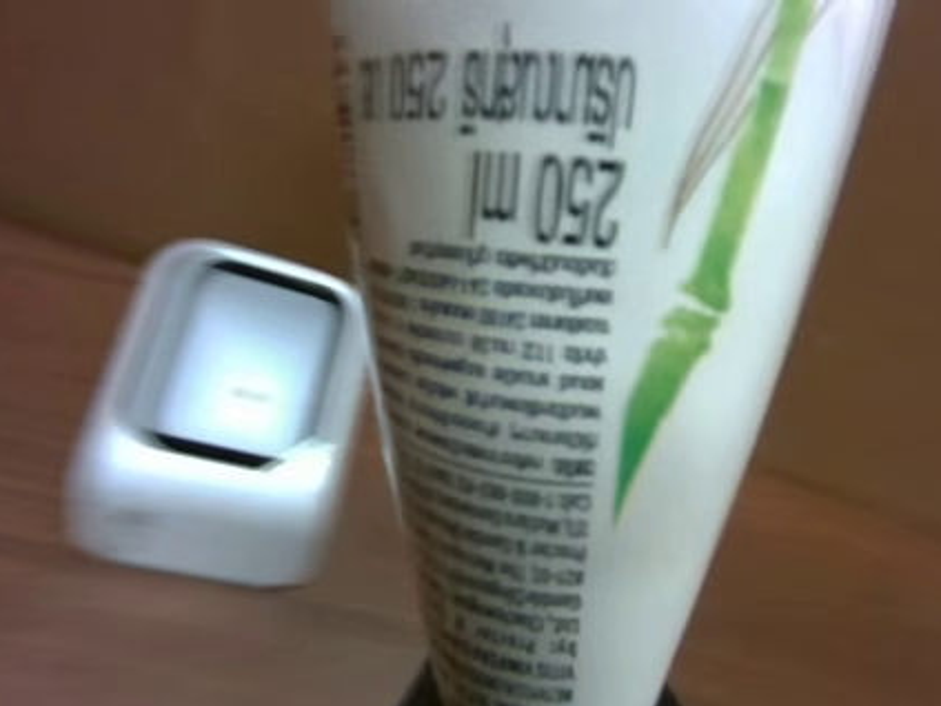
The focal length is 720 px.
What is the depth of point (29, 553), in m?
0.29
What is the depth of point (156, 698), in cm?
27.7
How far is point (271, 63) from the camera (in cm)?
31.7
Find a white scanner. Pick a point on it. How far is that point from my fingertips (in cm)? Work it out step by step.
Where the fingertips would meet: pixel (535, 660), depth: about 9.5 cm
White scanner: pixel (205, 485), depth: about 27.9 cm
Ahead = object depth - fingertip depth = 27.9 - 9.5 = 18.4 cm
Right of the fingertips: about -12.9 cm
Down from the fingertips: about 0.0 cm
Total distance = sqrt(ahead^2 + right^2 + down^2) = sqrt(18.4^2 + (-12.9)^2 + 0.0^2) = 22.5 cm
